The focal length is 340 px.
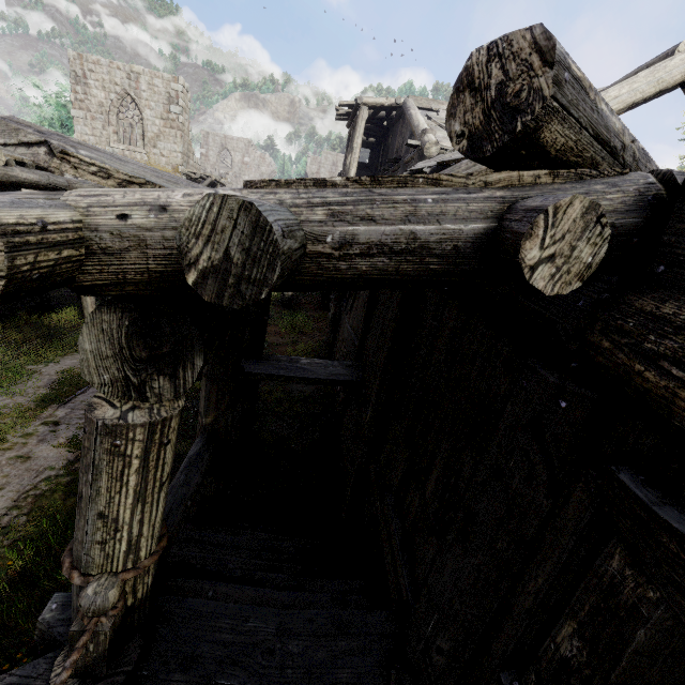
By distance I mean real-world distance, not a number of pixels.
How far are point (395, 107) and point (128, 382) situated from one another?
19578 millimetres

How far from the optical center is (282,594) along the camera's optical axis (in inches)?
114

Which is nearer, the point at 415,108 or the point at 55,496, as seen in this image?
the point at 55,496

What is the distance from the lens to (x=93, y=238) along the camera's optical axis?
4.16 ft

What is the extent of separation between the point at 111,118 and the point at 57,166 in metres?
25.5

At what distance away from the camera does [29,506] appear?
17.1ft

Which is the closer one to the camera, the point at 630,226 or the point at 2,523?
the point at 630,226

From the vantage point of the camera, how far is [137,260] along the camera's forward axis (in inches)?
51.1

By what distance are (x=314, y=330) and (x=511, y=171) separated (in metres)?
14.4

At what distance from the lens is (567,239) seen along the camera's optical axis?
115cm

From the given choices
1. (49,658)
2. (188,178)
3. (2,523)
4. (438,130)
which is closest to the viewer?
(49,658)

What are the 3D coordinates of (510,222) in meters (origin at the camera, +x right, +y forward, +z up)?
(0.61, 1.25, 0.44)

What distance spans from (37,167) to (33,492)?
434 inches

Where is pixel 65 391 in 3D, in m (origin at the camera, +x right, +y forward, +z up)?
(-6.66, 8.25, -1.17)

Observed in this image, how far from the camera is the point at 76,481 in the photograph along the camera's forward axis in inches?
228

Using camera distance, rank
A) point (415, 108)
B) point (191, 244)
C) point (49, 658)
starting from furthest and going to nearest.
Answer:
point (415, 108) → point (49, 658) → point (191, 244)

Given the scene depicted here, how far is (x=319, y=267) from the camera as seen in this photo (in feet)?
4.43

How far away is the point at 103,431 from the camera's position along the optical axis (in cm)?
155

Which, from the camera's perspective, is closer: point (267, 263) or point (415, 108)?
point (267, 263)

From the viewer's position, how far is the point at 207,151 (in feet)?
140

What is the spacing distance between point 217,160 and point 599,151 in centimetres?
5000

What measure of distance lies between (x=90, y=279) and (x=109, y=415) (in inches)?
24.8

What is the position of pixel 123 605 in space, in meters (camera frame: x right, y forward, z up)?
(-1.21, 1.89, -1.45)
